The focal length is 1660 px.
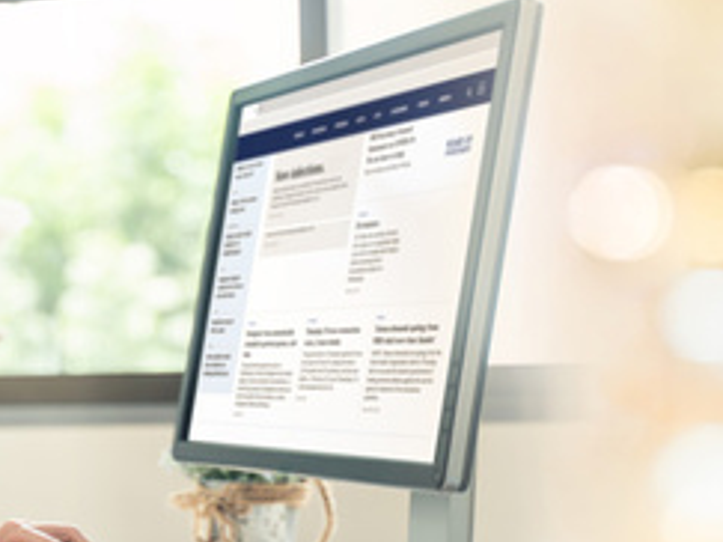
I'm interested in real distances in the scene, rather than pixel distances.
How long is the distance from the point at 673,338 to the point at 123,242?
107 cm

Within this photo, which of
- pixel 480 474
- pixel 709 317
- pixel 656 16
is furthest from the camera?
pixel 480 474

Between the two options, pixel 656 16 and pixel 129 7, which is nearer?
pixel 656 16

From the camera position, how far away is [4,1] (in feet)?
7.67

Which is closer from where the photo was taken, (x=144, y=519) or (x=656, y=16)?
(x=656, y=16)

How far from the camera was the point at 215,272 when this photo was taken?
4.54 feet

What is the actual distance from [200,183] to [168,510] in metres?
0.44

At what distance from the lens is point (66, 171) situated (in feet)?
7.48

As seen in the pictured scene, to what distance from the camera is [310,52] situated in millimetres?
2130

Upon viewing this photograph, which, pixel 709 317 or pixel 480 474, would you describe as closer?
pixel 709 317

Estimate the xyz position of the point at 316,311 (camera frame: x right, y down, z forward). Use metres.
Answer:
(-0.03, 0.03, 1.22)

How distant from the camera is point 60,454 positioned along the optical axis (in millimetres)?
2178

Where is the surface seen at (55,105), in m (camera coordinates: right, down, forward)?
(-0.42, -0.23, 2.30)

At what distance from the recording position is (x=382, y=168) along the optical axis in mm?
1180

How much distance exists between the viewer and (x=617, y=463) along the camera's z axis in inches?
73.8

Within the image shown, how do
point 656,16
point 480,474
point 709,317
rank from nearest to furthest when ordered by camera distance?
point 709,317
point 656,16
point 480,474

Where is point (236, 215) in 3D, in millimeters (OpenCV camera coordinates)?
(-102, -45, 1360)

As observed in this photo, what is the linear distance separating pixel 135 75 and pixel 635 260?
0.90m

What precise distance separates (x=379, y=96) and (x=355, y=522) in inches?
36.5

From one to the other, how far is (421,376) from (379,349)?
58mm

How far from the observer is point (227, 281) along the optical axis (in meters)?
1.35

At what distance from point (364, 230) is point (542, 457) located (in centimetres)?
83

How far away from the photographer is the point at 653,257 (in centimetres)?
152
